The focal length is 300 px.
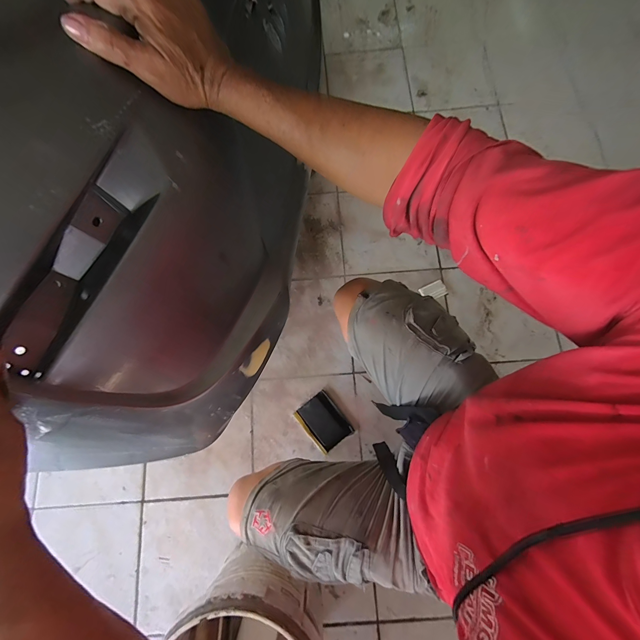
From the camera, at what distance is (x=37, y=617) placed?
0.602 ft

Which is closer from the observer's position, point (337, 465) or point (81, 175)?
point (81, 175)

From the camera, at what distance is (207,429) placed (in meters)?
0.446

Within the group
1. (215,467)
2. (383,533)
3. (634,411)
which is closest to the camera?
(634,411)

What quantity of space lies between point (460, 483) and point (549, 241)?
0.834 feet

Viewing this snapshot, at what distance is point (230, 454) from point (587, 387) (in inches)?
32.26

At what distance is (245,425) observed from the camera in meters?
0.828

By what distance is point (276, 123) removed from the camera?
296 millimetres

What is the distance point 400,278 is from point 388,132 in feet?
2.249

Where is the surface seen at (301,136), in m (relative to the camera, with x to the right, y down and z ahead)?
(-0.018, -0.182, 0.293)

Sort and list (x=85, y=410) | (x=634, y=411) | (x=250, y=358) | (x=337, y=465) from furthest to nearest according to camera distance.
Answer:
(x=337, y=465) → (x=250, y=358) → (x=85, y=410) → (x=634, y=411)

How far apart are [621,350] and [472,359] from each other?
13.58 inches

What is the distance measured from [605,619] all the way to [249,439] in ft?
2.523

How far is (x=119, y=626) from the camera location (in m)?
0.218

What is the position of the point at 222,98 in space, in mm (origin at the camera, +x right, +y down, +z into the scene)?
(-99, -225, 301)

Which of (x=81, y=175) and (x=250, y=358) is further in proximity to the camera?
(x=250, y=358)

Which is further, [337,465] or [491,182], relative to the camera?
[337,465]

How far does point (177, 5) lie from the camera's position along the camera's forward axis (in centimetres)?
27.2

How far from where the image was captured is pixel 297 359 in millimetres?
866

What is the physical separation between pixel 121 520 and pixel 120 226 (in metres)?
0.852

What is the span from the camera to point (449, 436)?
0.386m

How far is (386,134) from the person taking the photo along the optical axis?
0.854 ft

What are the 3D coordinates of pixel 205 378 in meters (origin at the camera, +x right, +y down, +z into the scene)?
(-0.151, 0.077, 0.390)
